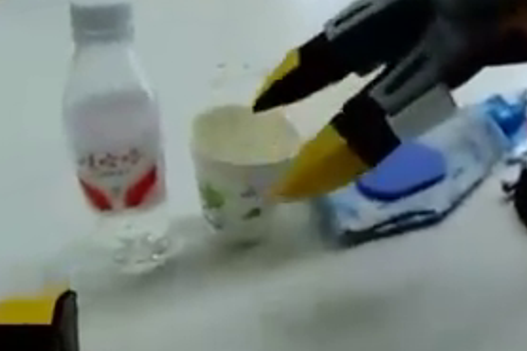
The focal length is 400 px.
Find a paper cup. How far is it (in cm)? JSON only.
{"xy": [245, 148], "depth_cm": 27.3}
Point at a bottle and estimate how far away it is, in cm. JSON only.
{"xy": [110, 110], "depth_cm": 18.2}
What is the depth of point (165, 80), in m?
0.477
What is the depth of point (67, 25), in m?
0.615
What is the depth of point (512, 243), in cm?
30.1
